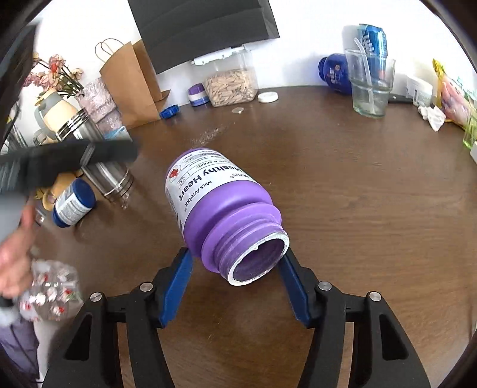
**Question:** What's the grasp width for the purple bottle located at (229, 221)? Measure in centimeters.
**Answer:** About 5.0 cm.

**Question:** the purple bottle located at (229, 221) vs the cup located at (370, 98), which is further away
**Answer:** The cup is more distant.

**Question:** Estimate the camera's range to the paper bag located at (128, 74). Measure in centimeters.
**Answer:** Roughly 34.1 cm.

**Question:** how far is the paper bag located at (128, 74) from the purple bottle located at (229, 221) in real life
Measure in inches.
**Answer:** My estimate is 20.6 in.

